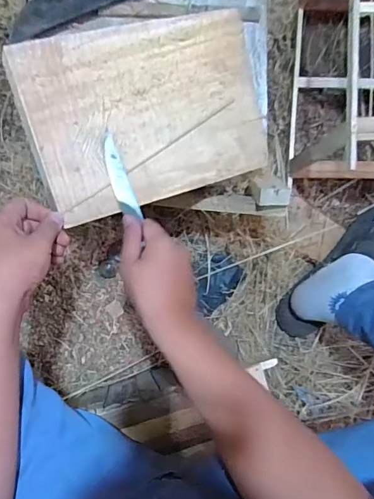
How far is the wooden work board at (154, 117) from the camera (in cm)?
50.1
